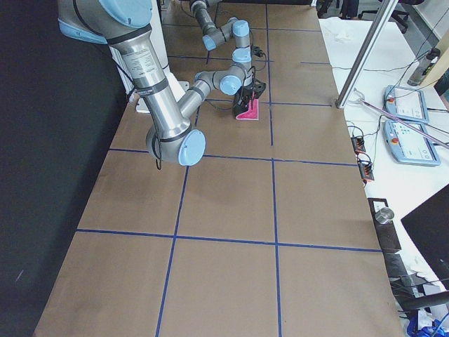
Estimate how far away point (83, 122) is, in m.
1.189
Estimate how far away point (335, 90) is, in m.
1.526
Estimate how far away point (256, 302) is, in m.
0.891
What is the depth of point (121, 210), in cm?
108.8
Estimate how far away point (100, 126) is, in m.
1.370
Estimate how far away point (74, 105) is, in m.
1.100
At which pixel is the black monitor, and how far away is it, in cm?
(428, 225), 87.9 cm
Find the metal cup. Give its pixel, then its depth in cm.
(384, 215), 107.8 cm
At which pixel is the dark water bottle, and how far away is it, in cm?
(433, 55), 156.2 cm
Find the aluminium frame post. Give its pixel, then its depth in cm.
(385, 10), 101.6 cm
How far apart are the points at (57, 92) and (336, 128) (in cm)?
126.9
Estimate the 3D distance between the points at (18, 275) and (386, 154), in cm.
170.1
